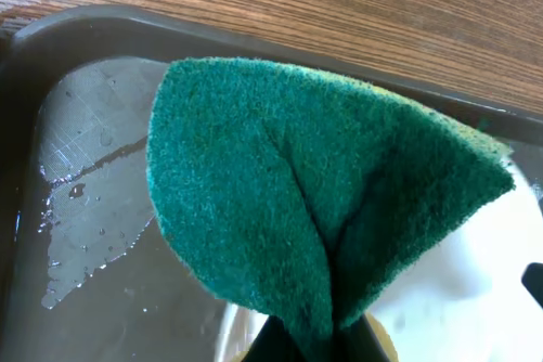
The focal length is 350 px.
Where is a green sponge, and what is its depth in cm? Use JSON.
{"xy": [317, 177], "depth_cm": 7.5}
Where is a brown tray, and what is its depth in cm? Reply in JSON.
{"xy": [60, 62], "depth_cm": 13.6}
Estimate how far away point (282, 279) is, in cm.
7.4
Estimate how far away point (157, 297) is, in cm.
15.1
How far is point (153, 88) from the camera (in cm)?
15.0
